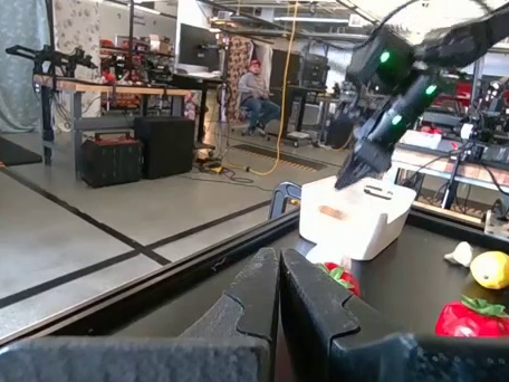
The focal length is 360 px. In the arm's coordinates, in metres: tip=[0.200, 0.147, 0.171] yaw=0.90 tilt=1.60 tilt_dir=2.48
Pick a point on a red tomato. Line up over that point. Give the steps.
Red tomato: pixel (472, 317)
Where the gripper would land: below the image
Error right in the image ≈ 0.208 m
Error up in the image ≈ 0.180 m
Image right, in the arm's axes = (cos(yaw), sin(yaw)) = (cos(0.90), sin(0.90)) = (0.622, 0.783)
Image up, in the arm's axes = (-sin(yaw), cos(yaw)) = (-0.783, 0.622)
Move = error right * image right + error up * image up = 0.208 * (0.622, 0.783) + 0.180 * (-0.783, 0.622) = (-0.012, 0.275) m
New position = tip + move = (0.200, 0.147) + (-0.012, 0.275) = (0.188, 0.422) m
Length of the move = sqrt((-0.012)^2 + 0.275^2) = 0.275 m
Lined up already (within 0.02 m)? 0.275 >= 0.02, so no
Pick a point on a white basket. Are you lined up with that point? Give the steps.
White basket: pixel (353, 218)
Where the gripper would land: below the image
Error right in the image ≈ 0.154 m
Error up in the image ≈ 0.398 m
Image right, in the arm's axes = (cos(yaw), sin(yaw)) = (cos(0.90), sin(0.90)) = (0.622, 0.783)
Image up, in the arm's axes = (-sin(yaw), cos(yaw)) = (-0.783, 0.622)
Move = error right * image right + error up * image up = 0.154 * (0.622, 0.783) + 0.398 * (-0.783, 0.622) = (-0.216, 0.368) m
New position = tip + move = (0.200, 0.147) + (-0.216, 0.368) = (-0.016, 0.515) m
Length of the move = sqrt((-0.216)^2 + 0.368^2) = 0.427 m
Lined up (within 0.02 m)? 0.427 >= 0.02, so no
